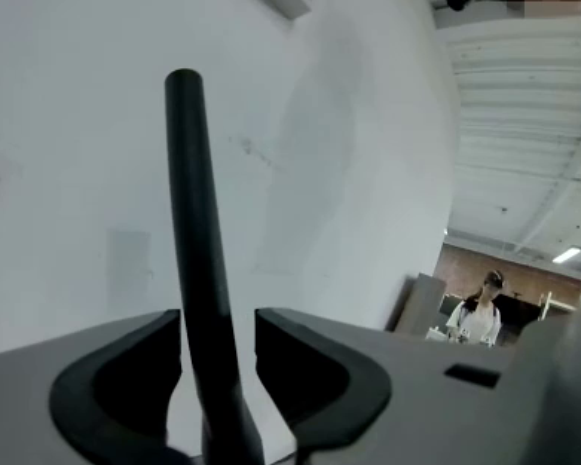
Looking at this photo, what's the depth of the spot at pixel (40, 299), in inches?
The camera is 5 inches from the spot at pixel (40, 299).
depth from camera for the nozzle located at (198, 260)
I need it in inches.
It's 4 inches away.
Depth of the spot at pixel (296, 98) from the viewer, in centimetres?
Around 31 centimetres.
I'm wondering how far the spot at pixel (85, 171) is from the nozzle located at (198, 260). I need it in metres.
They're about 0.16 metres apart.
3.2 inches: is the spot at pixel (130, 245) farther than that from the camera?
Yes.
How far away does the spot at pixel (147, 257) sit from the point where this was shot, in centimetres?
The camera is 21 centimetres from the spot at pixel (147, 257).
